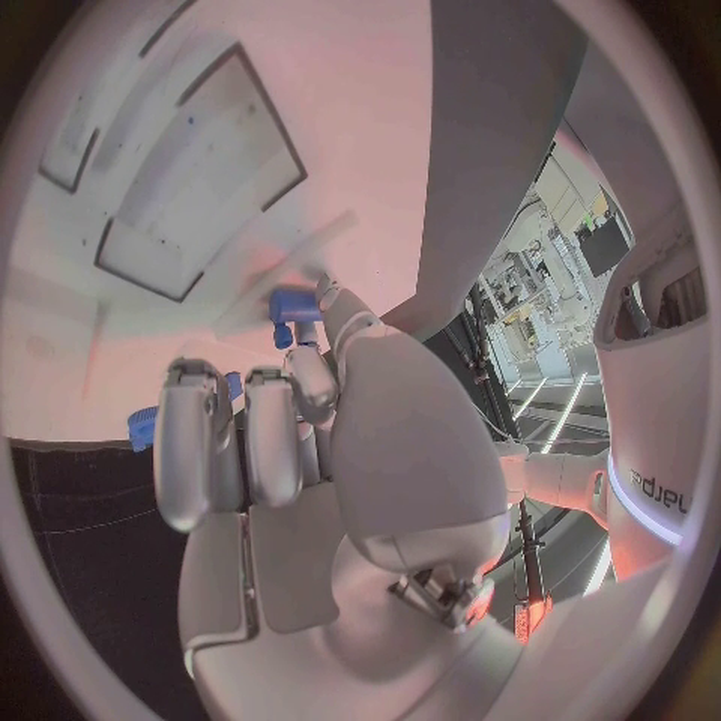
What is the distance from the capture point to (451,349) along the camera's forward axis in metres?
0.65

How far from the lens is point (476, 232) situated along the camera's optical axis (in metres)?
0.18

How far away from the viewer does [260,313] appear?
126mm

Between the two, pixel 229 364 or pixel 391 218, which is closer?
pixel 391 218

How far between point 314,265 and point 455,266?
8.05 inches

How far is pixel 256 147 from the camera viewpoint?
4.1cm

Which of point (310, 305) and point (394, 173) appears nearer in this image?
point (394, 173)

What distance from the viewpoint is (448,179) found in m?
0.10

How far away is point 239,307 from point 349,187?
0.276ft

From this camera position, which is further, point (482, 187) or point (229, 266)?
point (482, 187)

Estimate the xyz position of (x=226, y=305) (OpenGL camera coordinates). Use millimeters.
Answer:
(-75, 26, -104)

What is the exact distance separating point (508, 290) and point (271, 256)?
3847 mm

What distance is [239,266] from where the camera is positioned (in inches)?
3.49

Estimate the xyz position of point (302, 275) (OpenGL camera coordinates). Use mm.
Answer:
(-31, 42, -119)

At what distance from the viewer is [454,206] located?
0.13 meters

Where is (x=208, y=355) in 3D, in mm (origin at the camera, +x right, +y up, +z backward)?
(-110, 3, -130)

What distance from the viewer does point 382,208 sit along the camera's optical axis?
105 millimetres

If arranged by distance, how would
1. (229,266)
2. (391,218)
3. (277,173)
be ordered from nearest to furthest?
(277,173), (229,266), (391,218)

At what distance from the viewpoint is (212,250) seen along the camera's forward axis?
0.06 m

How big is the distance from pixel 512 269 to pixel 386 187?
3682 mm

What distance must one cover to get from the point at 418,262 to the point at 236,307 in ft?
0.52

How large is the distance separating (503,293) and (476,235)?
3638mm

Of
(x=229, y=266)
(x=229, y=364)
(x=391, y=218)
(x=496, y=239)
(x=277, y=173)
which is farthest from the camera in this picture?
(x=496, y=239)
